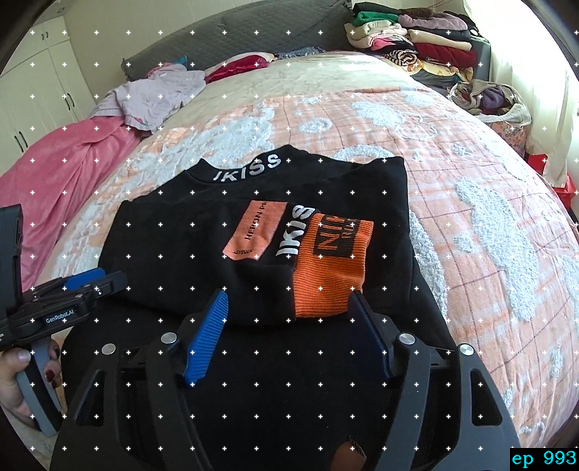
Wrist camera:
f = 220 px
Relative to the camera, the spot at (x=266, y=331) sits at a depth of 14.8 centimetres.
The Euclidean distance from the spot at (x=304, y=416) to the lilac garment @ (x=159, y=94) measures 115.9 centimetres.
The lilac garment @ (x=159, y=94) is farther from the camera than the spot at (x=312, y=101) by 27.8 centimetres.
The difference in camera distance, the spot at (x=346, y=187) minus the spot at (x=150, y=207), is -4.0 centimetres.
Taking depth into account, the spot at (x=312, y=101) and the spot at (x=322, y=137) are 21.5 centimetres apart.
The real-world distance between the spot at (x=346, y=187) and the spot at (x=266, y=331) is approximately 15.5 centimetres.
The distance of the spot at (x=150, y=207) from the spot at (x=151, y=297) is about 14.3 centimetres.
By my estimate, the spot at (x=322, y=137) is 32.3 centimetres from the camera.
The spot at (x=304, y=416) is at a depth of 10.4 centimetres.
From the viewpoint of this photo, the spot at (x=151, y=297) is 16.7 centimetres away.
